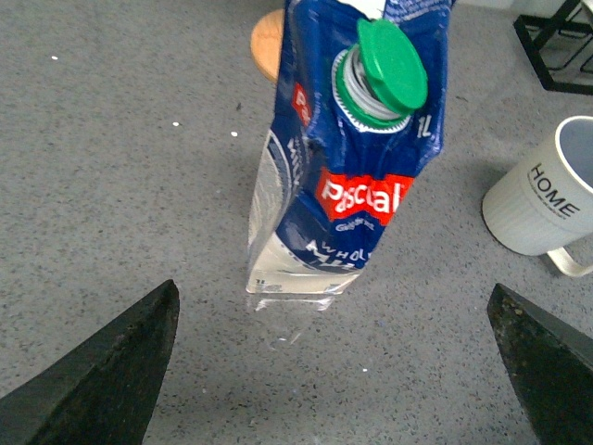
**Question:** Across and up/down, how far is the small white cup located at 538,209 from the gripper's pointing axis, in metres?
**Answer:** Right by 0.180 m; down by 0.060 m.

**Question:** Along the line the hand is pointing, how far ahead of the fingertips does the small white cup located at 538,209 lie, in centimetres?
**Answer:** About 17.6 cm.

